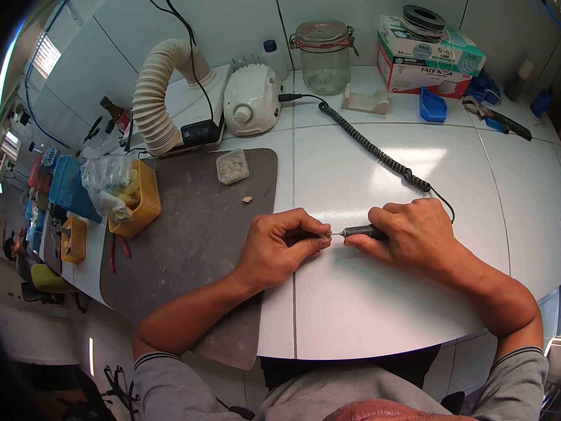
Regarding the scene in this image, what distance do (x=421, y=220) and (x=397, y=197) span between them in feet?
0.333

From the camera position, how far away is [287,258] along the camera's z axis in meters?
0.258

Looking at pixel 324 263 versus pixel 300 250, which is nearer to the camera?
pixel 300 250

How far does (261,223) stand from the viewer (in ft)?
0.848

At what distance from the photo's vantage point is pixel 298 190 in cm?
34.9

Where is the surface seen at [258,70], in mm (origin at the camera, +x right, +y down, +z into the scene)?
(-51, -275, 360)

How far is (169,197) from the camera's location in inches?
16.37

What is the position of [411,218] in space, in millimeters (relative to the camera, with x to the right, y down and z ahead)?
(154, 10, 222)

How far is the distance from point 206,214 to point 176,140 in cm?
14.1

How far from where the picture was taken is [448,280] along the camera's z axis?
0.655 feet

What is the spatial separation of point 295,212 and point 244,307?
0.175 metres

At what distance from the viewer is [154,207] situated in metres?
0.388

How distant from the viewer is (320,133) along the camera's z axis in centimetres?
37.4

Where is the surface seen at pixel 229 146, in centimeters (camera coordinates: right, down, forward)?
(-10.4, -12.7, 41.0)

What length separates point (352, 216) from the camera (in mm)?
315

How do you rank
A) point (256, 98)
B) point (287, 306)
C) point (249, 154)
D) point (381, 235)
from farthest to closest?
point (249, 154) → point (256, 98) → point (287, 306) → point (381, 235)

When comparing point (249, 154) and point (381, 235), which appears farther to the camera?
point (249, 154)

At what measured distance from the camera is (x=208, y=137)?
37.3cm

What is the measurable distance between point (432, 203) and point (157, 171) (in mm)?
544

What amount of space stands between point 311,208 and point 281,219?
3.58 inches

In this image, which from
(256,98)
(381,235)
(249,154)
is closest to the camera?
(381,235)

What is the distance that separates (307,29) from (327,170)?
280 millimetres

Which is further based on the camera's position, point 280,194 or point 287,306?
point 280,194
